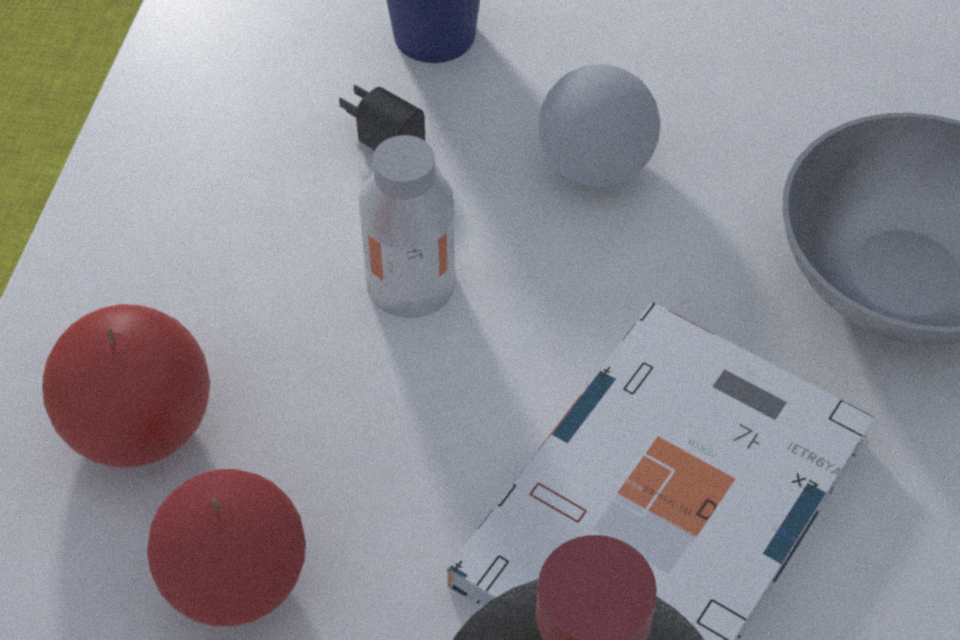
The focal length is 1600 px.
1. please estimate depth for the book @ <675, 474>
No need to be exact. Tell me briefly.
Close to 76 centimetres.
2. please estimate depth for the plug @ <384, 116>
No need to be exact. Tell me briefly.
Estimated at 88 centimetres.
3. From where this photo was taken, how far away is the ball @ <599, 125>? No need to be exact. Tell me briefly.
Looks like 84 centimetres.
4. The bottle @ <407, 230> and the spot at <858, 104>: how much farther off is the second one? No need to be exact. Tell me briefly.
Roughly 15 centimetres.
